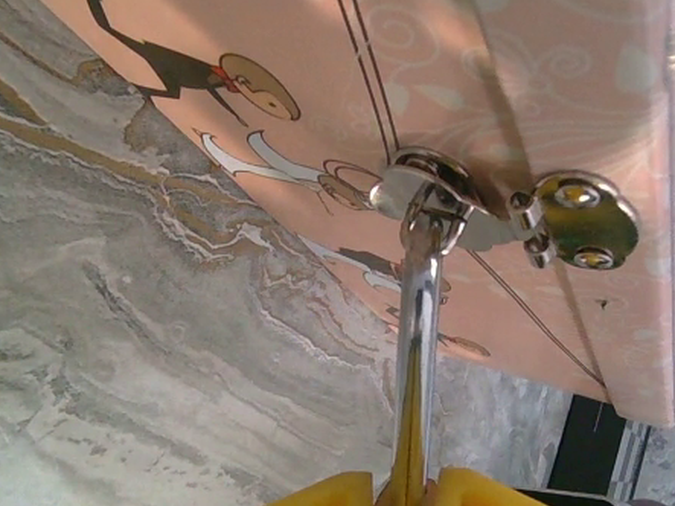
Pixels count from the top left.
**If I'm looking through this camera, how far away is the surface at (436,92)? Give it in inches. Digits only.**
2.7

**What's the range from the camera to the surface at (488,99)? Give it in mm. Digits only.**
66

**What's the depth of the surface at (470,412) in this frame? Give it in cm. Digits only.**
26.4

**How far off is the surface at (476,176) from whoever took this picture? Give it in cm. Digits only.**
8.2

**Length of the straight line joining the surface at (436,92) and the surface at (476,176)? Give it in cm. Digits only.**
1.7

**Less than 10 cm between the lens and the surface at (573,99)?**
Yes

